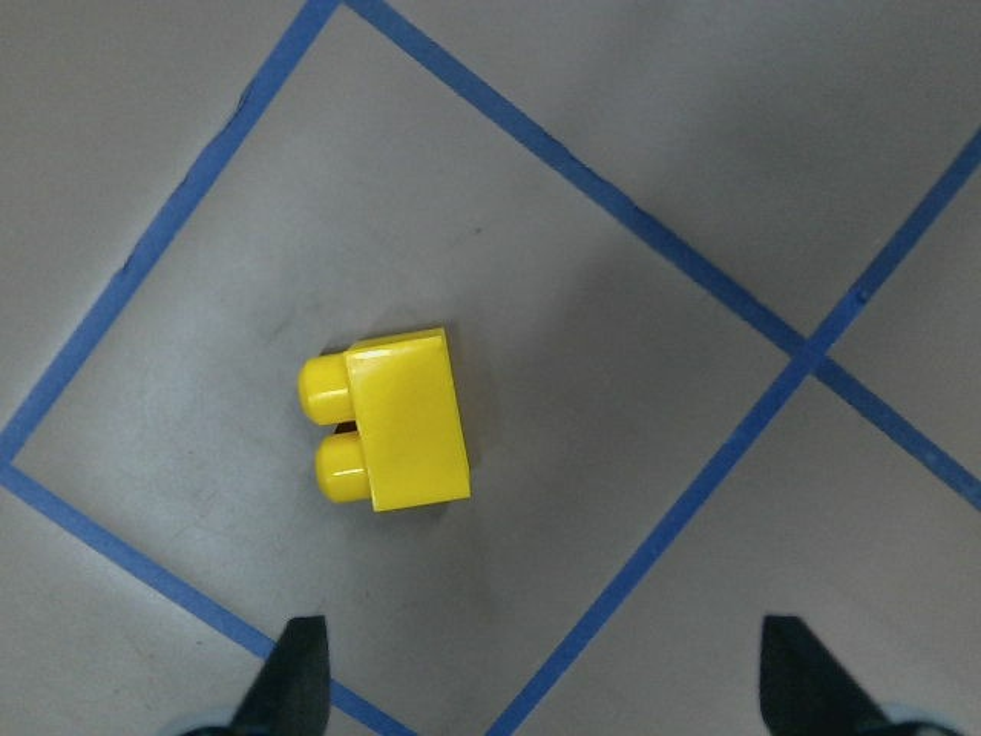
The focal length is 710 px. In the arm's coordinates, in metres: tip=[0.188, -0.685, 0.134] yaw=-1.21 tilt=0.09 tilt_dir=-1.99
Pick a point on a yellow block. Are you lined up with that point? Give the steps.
Yellow block: at (390, 384)
Where the gripper would land: (505, 456)
Error right in the image: about -0.043 m
Error up in the image: about 0.036 m
Image right, in the arm's axes = (cos(yaw), sin(yaw)) = (cos(-1.21), sin(-1.21)) = (0.353, -0.936)
Image up, in the arm's axes = (-sin(yaw), cos(yaw)) = (0.936, 0.353)
Move = error right * image right + error up * image up = -0.043 * (0.353, -0.936) + 0.036 * (0.936, 0.353) = (0.019, 0.053) m
Goal = tip + move = (0.188, -0.685) + (0.019, 0.053) = (0.207, -0.632) m
Length of the move = sqrt(0.019^2 + 0.053^2) = 0.056 m
Lined up (within 0.02 m)? 0.056 >= 0.02, so no
